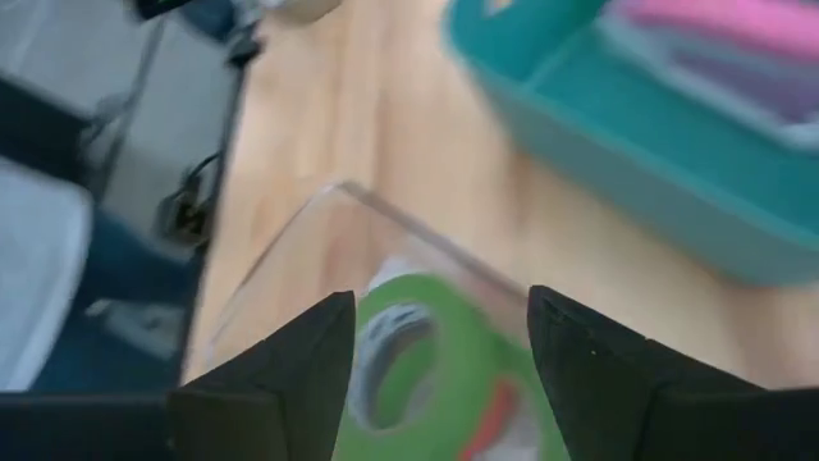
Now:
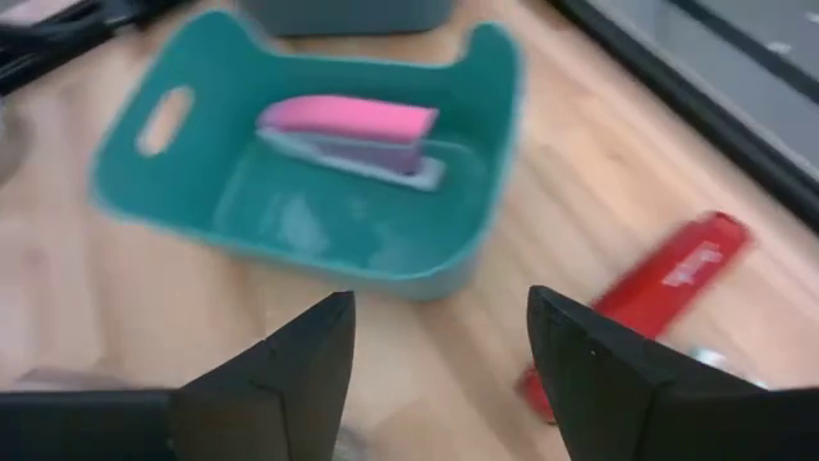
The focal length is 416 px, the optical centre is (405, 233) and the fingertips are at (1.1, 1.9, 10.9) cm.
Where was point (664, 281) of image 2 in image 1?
out of view
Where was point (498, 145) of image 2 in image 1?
out of view
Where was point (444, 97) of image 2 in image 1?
out of view
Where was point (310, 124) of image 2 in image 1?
[694, 21]
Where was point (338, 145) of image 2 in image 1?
[709, 58]
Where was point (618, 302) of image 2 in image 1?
out of view
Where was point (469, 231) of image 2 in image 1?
out of view
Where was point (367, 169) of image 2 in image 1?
[725, 101]
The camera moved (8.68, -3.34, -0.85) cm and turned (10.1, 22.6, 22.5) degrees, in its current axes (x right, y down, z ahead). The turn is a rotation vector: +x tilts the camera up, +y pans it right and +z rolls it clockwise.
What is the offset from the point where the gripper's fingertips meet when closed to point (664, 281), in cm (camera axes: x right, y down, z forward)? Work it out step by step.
Same point in image 1: out of view, so can't triangulate
Estimated depth ~ 24.2 cm
Right of the camera = (x - centre x) * depth / focal length = (664 - 405) * 24.2 / 416 = 15.1 cm
Down from the camera = (y - centre y) * depth / focal length = (281 - 233) * 24.2 / 416 = 2.8 cm
From the fingertips = (right, down, depth) - fingertips = (15.1, 2.8, 24.2) - (1.1, 1.9, 10.9) = (14.0, 0.9, 13.3) cm
Would the fingertips close on that exact spot? no
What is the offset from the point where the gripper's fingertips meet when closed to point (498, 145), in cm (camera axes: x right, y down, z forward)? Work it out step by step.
Same point in image 1: out of view, so can't triangulate
Estimated depth ~ 31.9 cm
Right of the camera = (x - centre x) * depth / focal length = (498 - 405) * 31.9 / 416 = 7.1 cm
Down from the camera = (y - centre y) * depth / focal length = (145 - 233) * 31.9 / 416 = -6.7 cm
From the fingertips = (right, down, depth) - fingertips = (7.1, -6.7, 31.9) - (1.1, 1.9, 10.9) = (6.0, -8.6, 21.0) cm
Would the fingertips close on that exact spot? no
